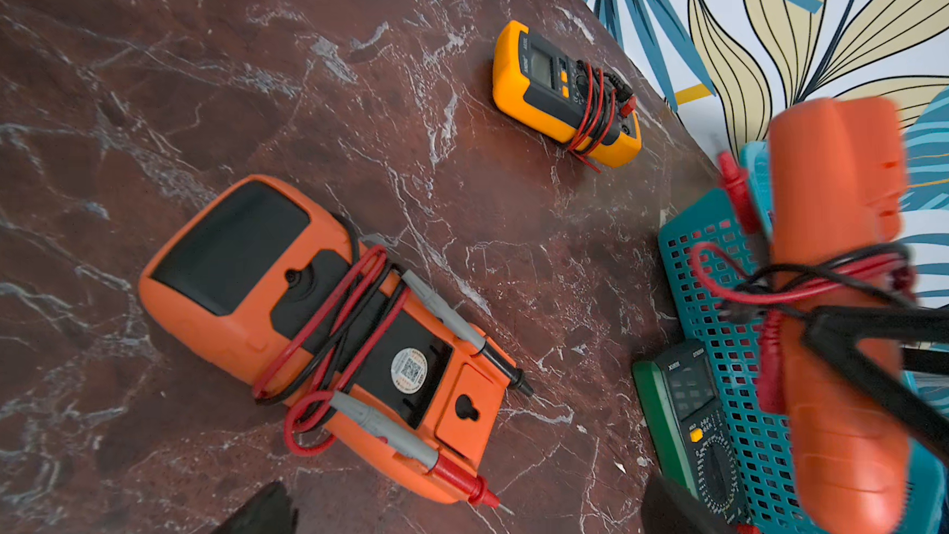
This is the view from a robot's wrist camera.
Q1. Reading the picture as a north-up map, is the green-edged multimeter at <679, 398> further north than the orange multimeter at <246, 273>?
A1. No.

Q2. Suppose the green-edged multimeter at <679, 398> was accidentally set down in the orange multimeter at <246, 273>'s spot. To return it, should it go left or right in this view?
A2. Right.

Q3. Reading the photo left to right like a line of English text, do you come to the green-edged multimeter at <679, 398> before or after the photo's centre?
A3. After.

